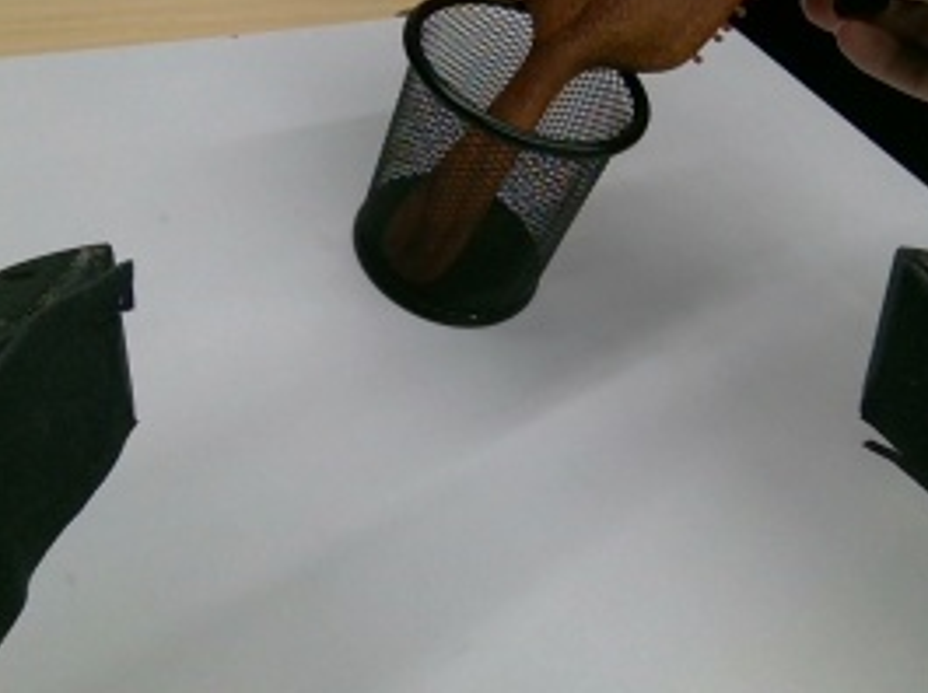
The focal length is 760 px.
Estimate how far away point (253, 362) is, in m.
0.266
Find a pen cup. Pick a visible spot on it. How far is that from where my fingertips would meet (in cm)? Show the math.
Where the fingertips would meet: pixel (513, 324), depth ~ 11.4 cm
Pen cup: pixel (467, 36), depth ~ 28.7 cm
Ahead = object depth - fingertip depth = 28.7 - 11.4 = 17.3 cm
Right of the fingertips ~ -0.3 cm
Down from the fingertips ~ -9.7 cm
Total distance = sqrt(ahead**2 + right**2 + down**2) = sqrt(17.3**2 + (-0.3)**2 + (-9.7)**2) = 19.8 cm
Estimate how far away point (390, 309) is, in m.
0.301
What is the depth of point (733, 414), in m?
0.321
